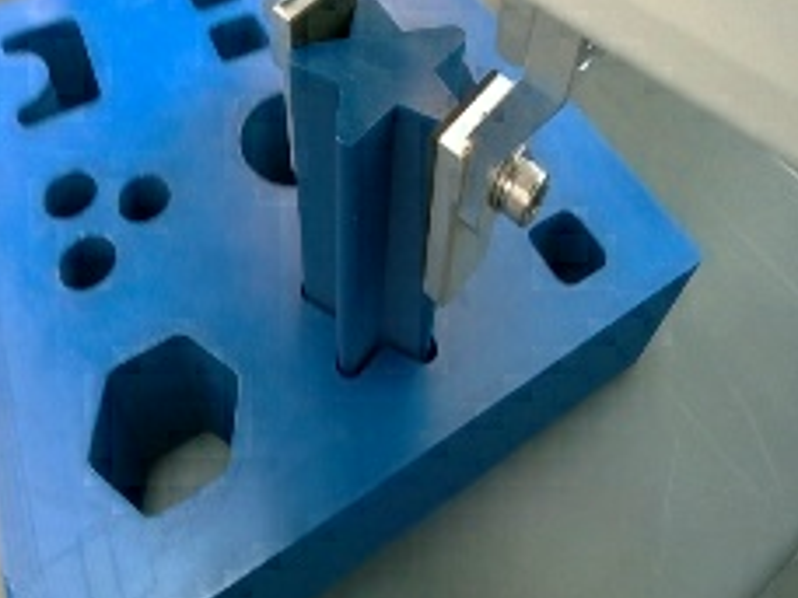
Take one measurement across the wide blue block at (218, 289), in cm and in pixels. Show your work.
True size ≈ 24.2 cm
Opposite edges: (7, 5), (397, 530)
Size in the image = √((397 − 7)² + (530 − 5)²) = 654 px
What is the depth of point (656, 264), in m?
0.194
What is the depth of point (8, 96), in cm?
21.9
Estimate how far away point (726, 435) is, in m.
0.223
